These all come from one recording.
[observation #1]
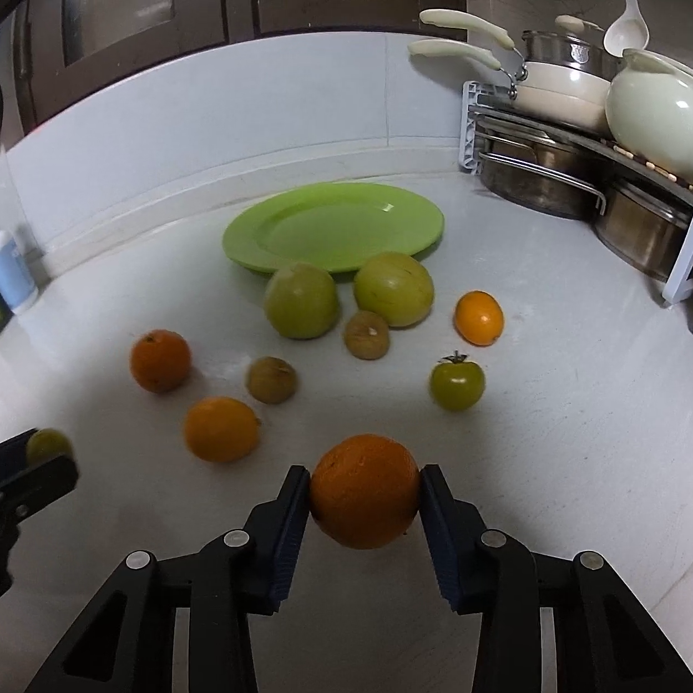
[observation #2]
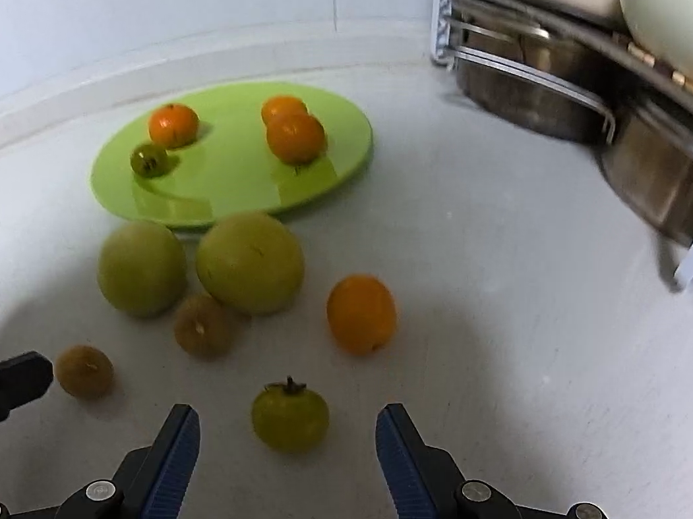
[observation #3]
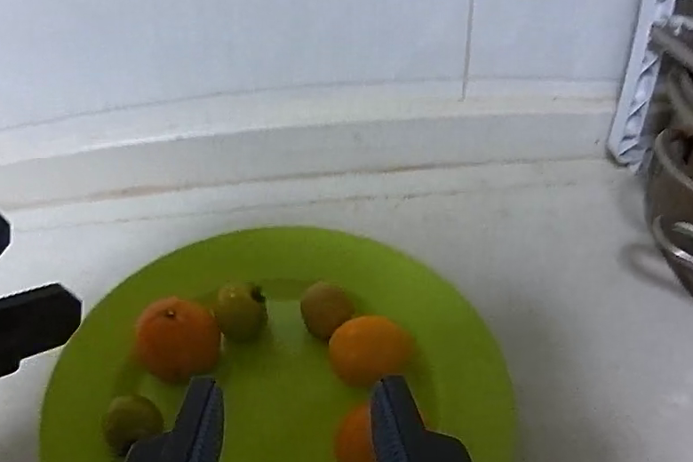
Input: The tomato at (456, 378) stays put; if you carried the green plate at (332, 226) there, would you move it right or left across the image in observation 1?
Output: Right.
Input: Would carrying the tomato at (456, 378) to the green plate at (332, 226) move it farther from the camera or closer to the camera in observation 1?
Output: Farther.
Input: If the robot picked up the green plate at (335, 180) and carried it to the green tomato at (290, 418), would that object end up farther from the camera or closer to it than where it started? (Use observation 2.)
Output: Closer.
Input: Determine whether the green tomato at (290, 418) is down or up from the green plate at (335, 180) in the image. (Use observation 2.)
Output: Down.
